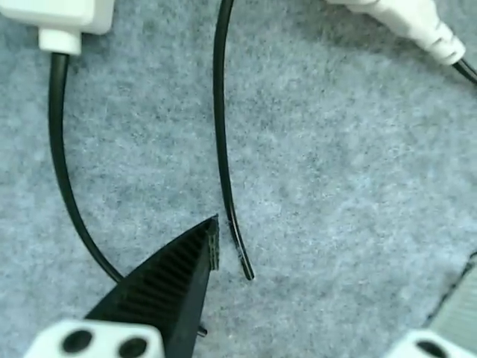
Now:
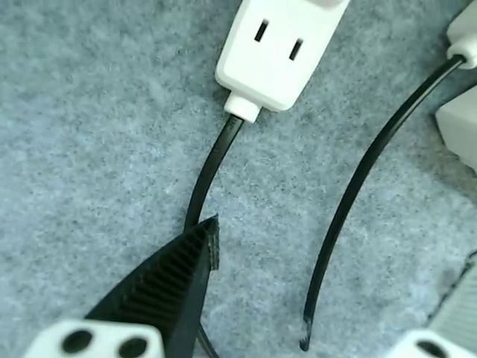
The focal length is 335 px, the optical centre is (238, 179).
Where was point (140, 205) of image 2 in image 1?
[24, 181]
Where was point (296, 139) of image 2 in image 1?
[147, 56]
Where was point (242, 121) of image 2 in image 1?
[66, 56]
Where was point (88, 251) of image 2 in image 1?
out of view
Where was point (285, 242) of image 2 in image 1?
[185, 173]
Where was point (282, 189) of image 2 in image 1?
[157, 117]
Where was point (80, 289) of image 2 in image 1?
[10, 277]
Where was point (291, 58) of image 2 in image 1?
out of view
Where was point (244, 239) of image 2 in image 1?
[140, 183]
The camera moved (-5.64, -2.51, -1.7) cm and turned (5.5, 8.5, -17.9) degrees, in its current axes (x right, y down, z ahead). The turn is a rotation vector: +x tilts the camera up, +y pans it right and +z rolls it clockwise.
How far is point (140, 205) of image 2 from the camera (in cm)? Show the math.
In image 1: (24, 181)
Lens distortion: small
With the camera's turn undone = (24, 181) rotated by (-5.5, -8.5, 17.9) degrees = (-46, 133)
Disparity in x = -46 - 140 = -186 px
Pixels from centre = -46 - 238 = -284 px
Depth = (focal length · move right - pixels from centre · move ahead) / disparity = (335 · (-5.64) - (-284) · (-1.7)) / (-186) = (-1889.4 - 482.8) / (-186) = -2372.2 / (-186) = 12.8 cm
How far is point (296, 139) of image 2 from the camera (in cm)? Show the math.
In image 1: (147, 56)
Lens distortion: small
With the camera's turn undone = (147, 56) rotated by (-5.5, -8.5, 17.9) degrees = (135, 57)
Disparity in x = 135 - 296 = -161 px
Pixels from centre = 135 - 238 = -103 px
Depth = (focal length · move right - pixels from centre · move ahead) / disparity = (335 · (-5.64) - (-103) · (-1.7)) / (-161) = (-1889.4 - 175.1) / (-161) = -2064.5 / (-161) = 12.8 cm
